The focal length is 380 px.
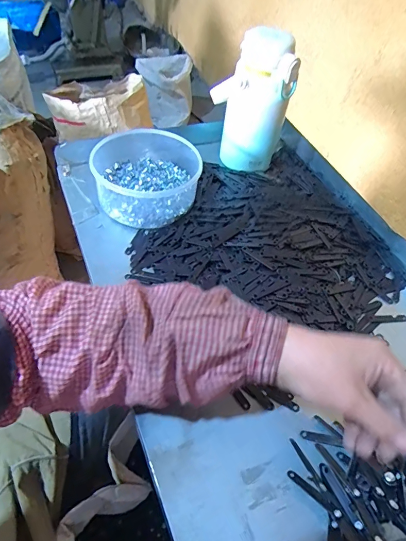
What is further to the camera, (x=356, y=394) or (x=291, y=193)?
(x=291, y=193)

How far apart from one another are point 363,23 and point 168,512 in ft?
5.253

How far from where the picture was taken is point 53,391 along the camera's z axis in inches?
12.30

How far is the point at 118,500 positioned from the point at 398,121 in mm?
1427

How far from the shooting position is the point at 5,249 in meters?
1.192

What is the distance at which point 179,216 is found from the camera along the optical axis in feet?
1.770

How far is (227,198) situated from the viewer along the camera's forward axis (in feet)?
1.857

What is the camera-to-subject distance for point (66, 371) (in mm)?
304

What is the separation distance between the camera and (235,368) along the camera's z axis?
0.303 metres

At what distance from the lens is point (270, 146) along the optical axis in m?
0.599

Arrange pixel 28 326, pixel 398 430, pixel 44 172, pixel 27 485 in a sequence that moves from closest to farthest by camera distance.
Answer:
pixel 398 430, pixel 28 326, pixel 27 485, pixel 44 172

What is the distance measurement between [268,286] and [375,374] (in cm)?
18.7

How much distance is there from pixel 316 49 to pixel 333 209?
52.07 inches

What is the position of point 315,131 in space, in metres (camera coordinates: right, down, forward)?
(0.498, -0.619, 1.698)

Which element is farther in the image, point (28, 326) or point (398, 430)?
point (28, 326)

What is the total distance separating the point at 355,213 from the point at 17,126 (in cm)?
97.5

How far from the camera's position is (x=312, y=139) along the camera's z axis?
1720mm

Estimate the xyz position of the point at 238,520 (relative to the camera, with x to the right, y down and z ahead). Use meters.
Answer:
(0.029, 0.208, 0.319)

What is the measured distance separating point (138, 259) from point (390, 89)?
4.201ft

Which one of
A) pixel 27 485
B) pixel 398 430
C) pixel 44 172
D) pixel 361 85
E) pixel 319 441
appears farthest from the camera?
pixel 361 85

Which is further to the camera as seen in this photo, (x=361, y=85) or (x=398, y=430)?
(x=361, y=85)

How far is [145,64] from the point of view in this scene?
2.398 metres

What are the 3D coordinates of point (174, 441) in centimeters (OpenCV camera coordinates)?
(-2.6, 15.8, 35.2)
